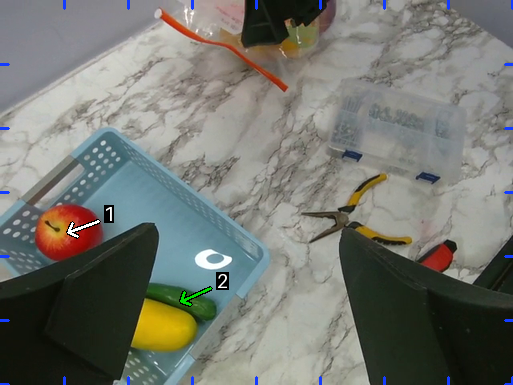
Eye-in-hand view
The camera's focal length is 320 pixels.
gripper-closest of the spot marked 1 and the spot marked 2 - the spot marked 2
